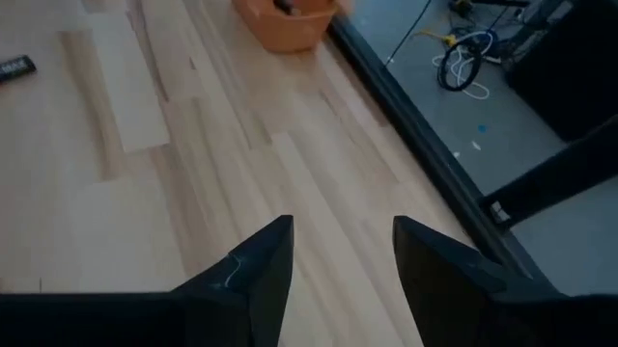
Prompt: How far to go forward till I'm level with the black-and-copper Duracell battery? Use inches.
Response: 8.2 inches

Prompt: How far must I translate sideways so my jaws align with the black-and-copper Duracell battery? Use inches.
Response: left: 11.2 inches

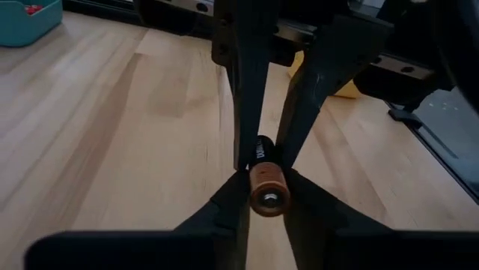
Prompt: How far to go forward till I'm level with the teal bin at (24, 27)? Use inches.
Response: 9.9 inches

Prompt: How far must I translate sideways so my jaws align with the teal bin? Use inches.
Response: left: 11.8 inches

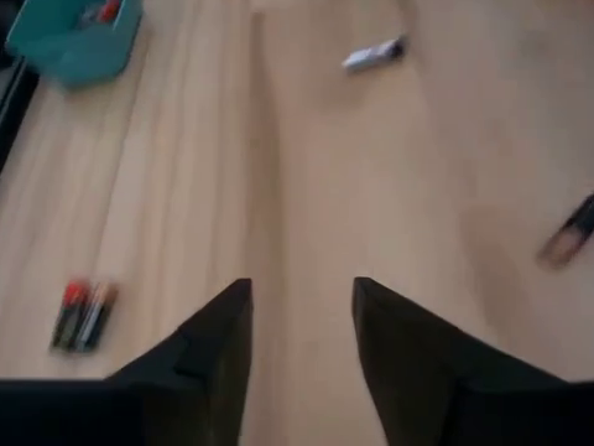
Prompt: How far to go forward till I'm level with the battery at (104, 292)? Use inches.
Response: 5.6 inches

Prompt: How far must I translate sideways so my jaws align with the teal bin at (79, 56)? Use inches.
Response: left: 7.3 inches

